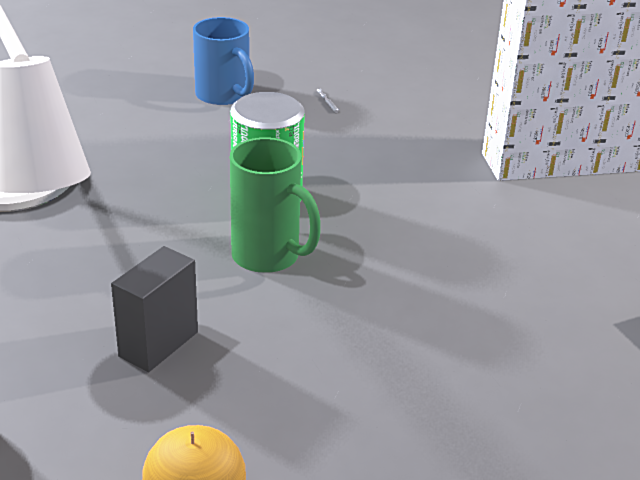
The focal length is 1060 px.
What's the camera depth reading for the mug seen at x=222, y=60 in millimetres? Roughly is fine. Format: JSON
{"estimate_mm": 1256}
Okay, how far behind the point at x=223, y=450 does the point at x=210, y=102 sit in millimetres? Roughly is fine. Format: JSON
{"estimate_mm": 549}
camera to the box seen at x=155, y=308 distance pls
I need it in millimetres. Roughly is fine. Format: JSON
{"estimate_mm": 869}
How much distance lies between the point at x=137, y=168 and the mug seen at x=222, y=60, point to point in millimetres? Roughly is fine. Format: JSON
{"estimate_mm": 184}
